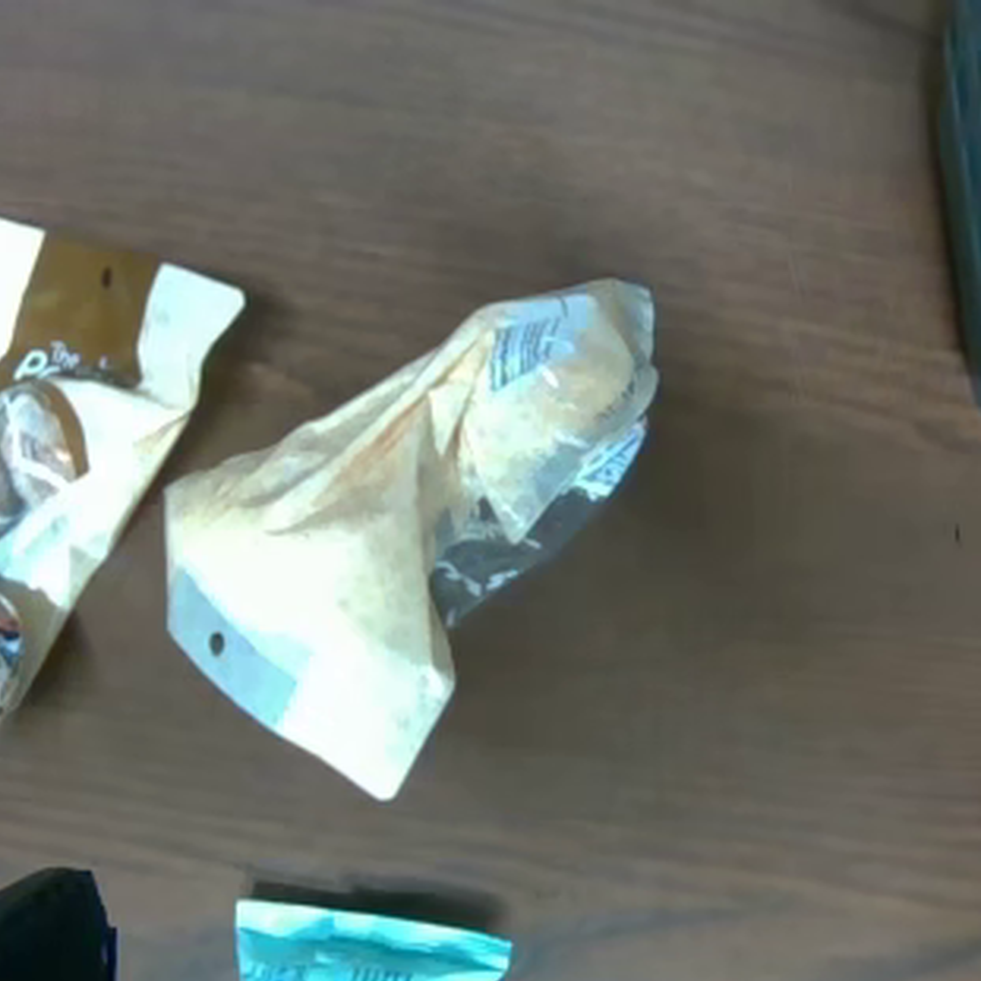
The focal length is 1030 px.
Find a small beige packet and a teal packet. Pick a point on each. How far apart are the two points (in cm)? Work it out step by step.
Small beige packet: at (323, 531), depth ≈ 31.8 cm
Teal packet: at (358, 979), depth ≈ 29.2 cm
Gap in the image plane ≈ 13.0 cm
Depth gap = 31.8 - 29.2 = 2.6 cm
Distance = √(gap in the image plane² + depth gap²) = √(13.0² + 2.6²) = 13.3 cm
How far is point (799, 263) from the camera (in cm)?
43.4
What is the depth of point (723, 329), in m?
0.42
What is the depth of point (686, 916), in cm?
34.6
